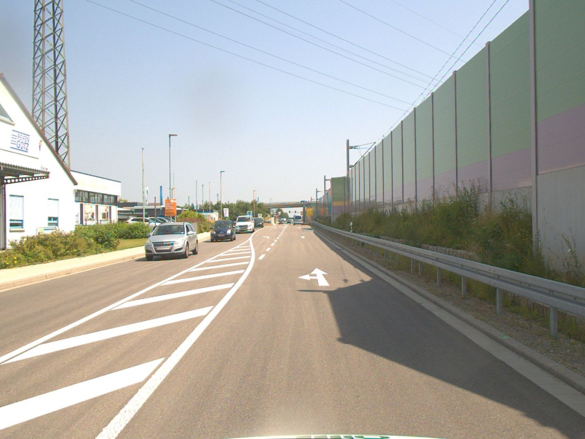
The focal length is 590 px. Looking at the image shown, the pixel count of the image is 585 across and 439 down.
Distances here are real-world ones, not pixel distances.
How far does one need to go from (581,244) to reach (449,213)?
394 inches

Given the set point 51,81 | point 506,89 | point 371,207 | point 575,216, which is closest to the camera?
point 575,216

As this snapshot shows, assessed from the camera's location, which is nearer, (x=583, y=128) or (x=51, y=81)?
(x=583, y=128)

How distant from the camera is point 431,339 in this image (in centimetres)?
765

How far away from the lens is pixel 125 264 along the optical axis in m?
22.4

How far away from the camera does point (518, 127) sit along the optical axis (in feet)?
53.9

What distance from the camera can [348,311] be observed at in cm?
990

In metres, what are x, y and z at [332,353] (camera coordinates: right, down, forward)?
(0.47, 1.49, 6.91)

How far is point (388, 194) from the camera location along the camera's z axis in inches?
1547

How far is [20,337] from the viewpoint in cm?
824

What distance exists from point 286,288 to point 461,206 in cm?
798

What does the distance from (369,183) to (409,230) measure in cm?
2707

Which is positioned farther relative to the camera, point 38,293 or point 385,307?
point 38,293

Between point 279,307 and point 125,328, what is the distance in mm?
2784

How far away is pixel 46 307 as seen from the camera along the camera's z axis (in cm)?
1121

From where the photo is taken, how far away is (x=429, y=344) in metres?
7.30

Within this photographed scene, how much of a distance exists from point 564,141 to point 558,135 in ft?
1.24

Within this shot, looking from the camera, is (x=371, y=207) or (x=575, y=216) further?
(x=371, y=207)

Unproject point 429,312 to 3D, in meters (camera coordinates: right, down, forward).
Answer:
(2.29, 1.48, 9.82)

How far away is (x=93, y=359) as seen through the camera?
6.60 meters

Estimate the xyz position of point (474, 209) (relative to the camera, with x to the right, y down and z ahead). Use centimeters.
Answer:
(614, -32, 1974)

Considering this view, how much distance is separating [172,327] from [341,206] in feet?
225

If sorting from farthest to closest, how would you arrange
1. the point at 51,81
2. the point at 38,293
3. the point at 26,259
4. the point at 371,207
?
the point at 51,81
the point at 371,207
the point at 26,259
the point at 38,293
